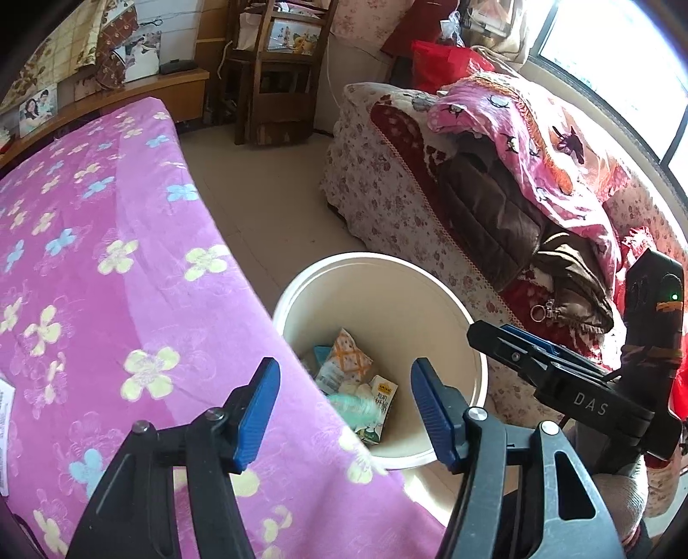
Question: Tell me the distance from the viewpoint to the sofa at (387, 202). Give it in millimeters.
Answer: approximately 687 mm

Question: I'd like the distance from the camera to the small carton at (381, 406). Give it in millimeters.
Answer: approximately 401 mm

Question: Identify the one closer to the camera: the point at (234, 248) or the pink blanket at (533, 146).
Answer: the pink blanket at (533, 146)

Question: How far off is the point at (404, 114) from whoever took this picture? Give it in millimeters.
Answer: approximately 504 mm

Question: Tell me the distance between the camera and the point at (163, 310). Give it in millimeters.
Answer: approximately 145 mm

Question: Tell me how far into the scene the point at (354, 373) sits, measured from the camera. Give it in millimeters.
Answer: approximately 432 mm

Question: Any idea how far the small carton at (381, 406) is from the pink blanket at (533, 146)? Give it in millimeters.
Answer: approximately 634 mm

